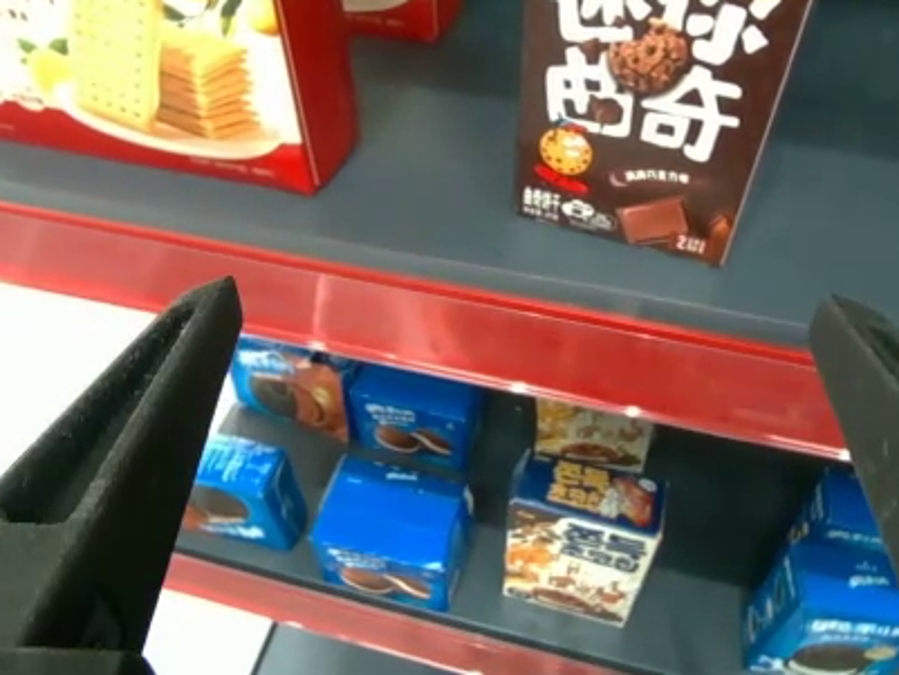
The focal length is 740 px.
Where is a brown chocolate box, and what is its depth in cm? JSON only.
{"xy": [662, 16], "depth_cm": 22.5}
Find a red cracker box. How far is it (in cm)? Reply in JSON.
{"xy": [131, 50], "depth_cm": 28.2}
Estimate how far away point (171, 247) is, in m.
0.302
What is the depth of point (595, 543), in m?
0.499
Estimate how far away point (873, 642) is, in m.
0.486
